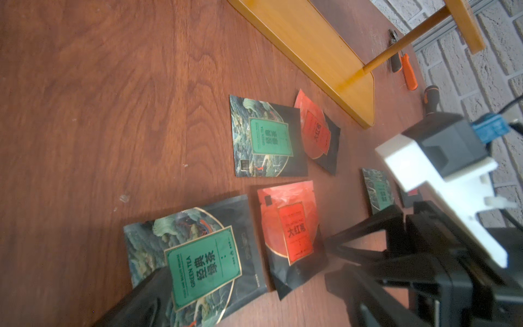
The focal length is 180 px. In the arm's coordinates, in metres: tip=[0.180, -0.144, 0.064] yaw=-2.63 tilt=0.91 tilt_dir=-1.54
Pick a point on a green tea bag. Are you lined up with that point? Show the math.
Green tea bag: at (203, 260)
Going straight down, the gripper lands at: (219, 258)
Error right in the picture ≈ -0.012 m
Error up in the picture ≈ 0.000 m
Picture right, in the arm's axes = (cos(yaw), sin(yaw)) = (cos(-2.63), sin(-2.63)) = (-0.872, -0.490)
Picture up, in the arm's axes = (-sin(yaw), cos(yaw)) = (0.490, -0.872)
Move = error right × picture right + error up × picture up = -0.012 × (-0.872, -0.490) + 0.000 × (0.490, -0.872) = (0.010, 0.006) m
New position = tip + move = (0.180, -0.144) + (0.010, 0.006) = (0.190, -0.138) m
Length of the move = √(0.010² + 0.006²) = 0.012 m
Lined up (within 0.02 m)? 0.012 < 0.02, so yes
